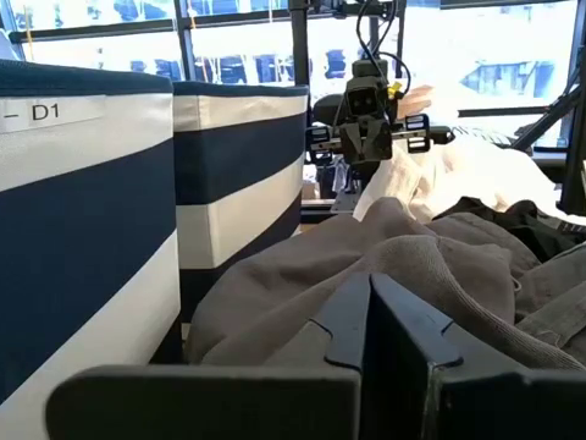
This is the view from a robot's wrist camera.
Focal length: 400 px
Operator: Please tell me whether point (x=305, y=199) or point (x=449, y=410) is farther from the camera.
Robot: Point (x=305, y=199).
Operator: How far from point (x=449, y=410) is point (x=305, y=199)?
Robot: Approx. 87.1 cm.
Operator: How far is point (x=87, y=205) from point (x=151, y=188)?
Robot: Approx. 7.1 cm.
